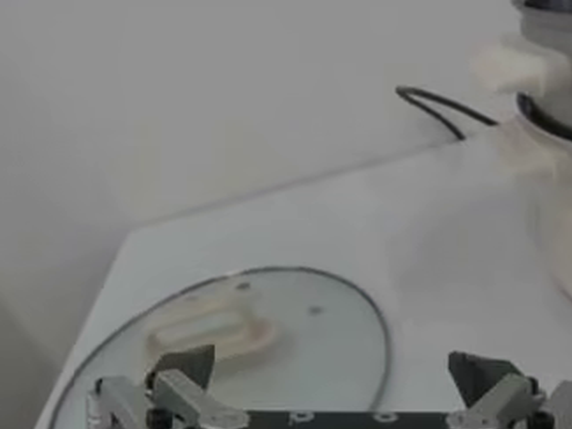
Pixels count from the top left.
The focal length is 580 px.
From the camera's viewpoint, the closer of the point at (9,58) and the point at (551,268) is the point at (551,268).
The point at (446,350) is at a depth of 424 mm.
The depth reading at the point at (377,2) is 654 mm.
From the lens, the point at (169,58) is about 683 mm away.
